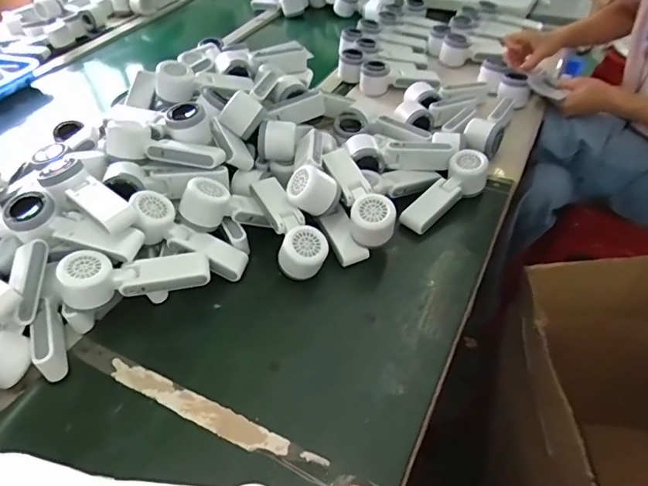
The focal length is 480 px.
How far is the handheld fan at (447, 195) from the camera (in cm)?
72.0
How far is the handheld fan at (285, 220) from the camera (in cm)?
65.1
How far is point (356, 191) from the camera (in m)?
0.64
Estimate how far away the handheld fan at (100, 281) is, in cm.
57.7
